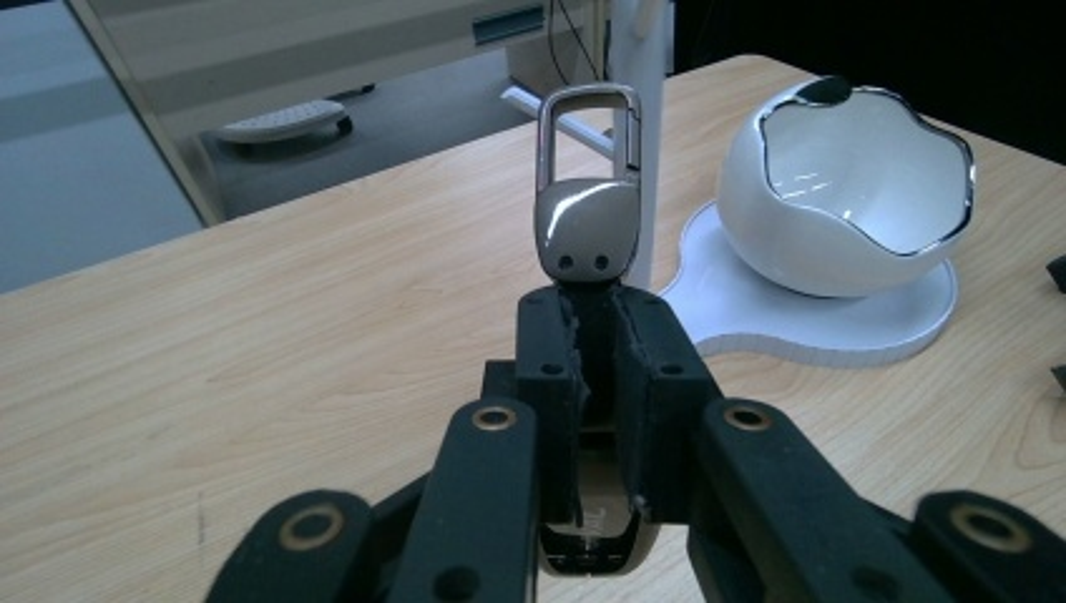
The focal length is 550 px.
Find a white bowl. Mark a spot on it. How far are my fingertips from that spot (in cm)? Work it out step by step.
Where the fingertips would meet: at (579, 337), depth ≈ 11.4 cm
White bowl: at (846, 179), depth ≈ 35.4 cm
Ahead = object depth - fingertip depth = 35.4 - 11.4 = 24.0 cm
Right of the fingertips ≈ 19.4 cm
Down from the fingertips ≈ -8.7 cm
Distance = √(ahead² + right² + down²) = √(24.0² + 19.4² + (-8.7)²) = 32.1 cm
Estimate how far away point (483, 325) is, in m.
0.353
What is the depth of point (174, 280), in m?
0.413
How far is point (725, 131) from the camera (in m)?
0.511
